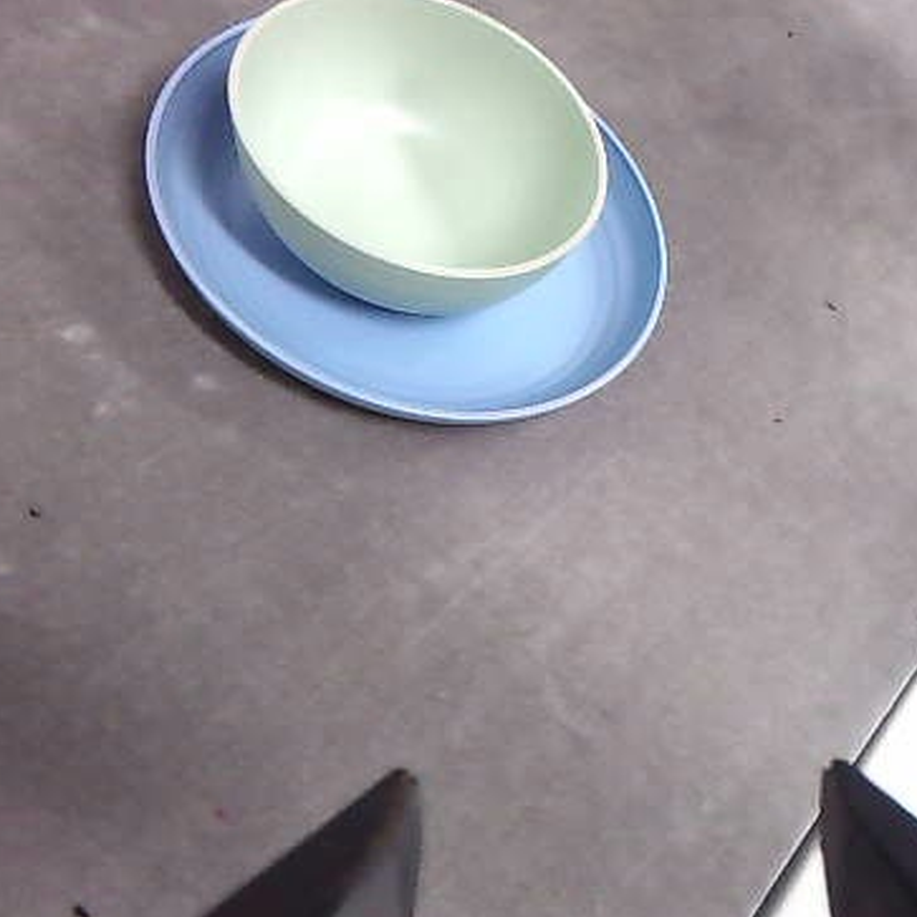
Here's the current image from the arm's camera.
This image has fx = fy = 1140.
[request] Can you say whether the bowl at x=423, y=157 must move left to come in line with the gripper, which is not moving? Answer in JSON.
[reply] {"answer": false}
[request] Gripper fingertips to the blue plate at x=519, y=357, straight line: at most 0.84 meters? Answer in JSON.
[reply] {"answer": true}
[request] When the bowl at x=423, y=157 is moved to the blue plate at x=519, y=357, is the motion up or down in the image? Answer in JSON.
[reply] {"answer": "down"}
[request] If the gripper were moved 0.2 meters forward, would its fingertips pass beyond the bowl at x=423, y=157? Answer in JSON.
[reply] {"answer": false}
